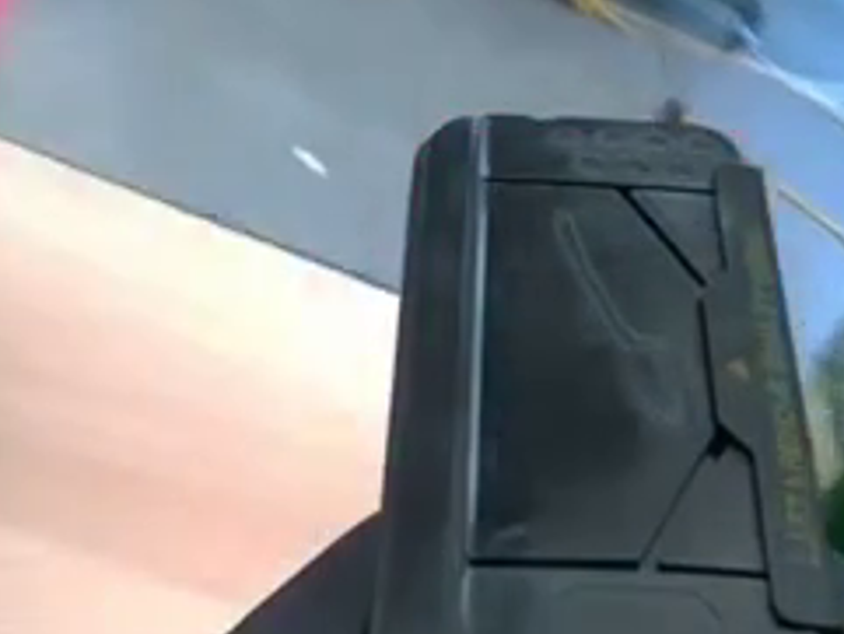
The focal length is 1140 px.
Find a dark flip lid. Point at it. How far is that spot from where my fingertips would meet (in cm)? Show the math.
Where the fingertips would meet: at (572, 558), depth: about 10.9 cm
Dark flip lid: at (604, 597), depth: about 7.6 cm
Ahead = object depth - fingertip depth = 7.6 - 10.9 = -3.3 cm
Right of the fingertips: about -0.1 cm
Down from the fingertips: about -0.3 cm
Distance = sqrt(ahead^2 + right^2 + down^2) = sqrt((-3.3)^2 + (-0.1)^2 + (-0.3)^2) = 3.3 cm
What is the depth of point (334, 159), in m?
1.963
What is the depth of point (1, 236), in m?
0.259
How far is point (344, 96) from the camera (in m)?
2.104
